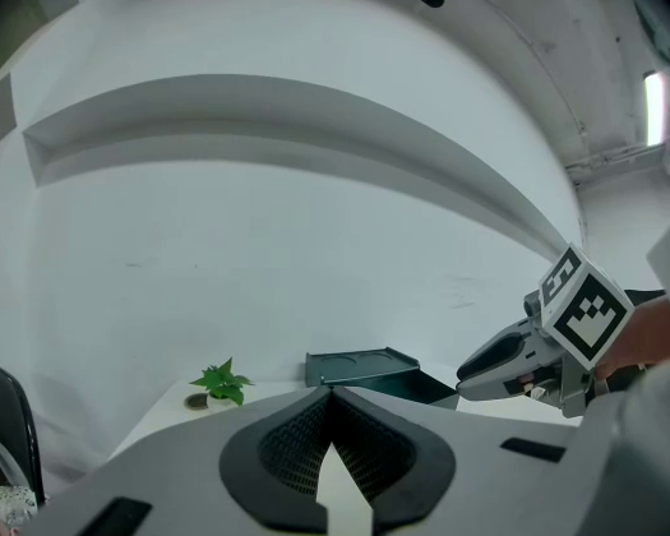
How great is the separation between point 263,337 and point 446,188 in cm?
84.2

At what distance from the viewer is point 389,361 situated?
0.436 metres

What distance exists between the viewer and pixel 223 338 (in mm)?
407

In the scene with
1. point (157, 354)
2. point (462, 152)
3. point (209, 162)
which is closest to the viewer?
point (157, 354)

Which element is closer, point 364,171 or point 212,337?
point 212,337

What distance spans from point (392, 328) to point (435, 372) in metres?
0.210

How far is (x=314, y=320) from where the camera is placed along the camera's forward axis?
1.590 feet

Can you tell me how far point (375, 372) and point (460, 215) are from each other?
0.706 m

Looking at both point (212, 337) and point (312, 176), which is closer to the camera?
point (212, 337)

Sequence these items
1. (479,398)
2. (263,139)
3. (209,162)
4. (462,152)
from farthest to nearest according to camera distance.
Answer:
1. (462,152)
2. (263,139)
3. (209,162)
4. (479,398)

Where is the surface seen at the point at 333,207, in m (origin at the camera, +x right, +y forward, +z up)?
(-0.003, 0.536, 0.171)

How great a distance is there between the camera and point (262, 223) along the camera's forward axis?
469 millimetres

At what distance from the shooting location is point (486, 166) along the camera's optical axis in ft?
1.982

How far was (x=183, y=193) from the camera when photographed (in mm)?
411

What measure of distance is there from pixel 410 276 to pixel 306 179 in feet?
1.402

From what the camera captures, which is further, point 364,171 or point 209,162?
point 364,171

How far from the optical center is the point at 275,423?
0.059 metres

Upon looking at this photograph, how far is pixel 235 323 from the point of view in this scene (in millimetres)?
422

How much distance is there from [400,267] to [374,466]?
0.569m

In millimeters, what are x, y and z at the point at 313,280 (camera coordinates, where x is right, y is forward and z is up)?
(-56, 496, -31)

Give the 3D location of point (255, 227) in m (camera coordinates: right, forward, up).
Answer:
(-0.198, 0.464, 0.104)

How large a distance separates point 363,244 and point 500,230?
2.754ft

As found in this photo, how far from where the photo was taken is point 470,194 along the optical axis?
2.497 ft
